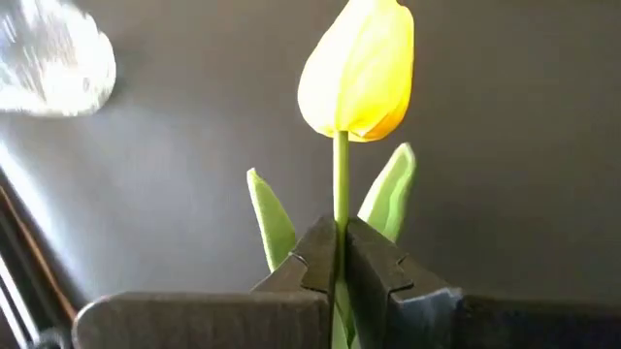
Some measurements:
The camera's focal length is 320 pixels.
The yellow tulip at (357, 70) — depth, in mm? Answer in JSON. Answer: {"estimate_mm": 86}
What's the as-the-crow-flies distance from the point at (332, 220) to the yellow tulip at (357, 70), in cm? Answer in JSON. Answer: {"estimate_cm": 4.4}
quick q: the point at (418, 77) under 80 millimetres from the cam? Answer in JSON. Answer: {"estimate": false}
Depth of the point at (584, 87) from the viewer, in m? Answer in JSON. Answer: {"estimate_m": 0.123}
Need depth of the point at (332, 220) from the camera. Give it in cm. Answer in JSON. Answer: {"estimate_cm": 9.7}
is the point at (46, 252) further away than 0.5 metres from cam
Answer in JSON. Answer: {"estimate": false}
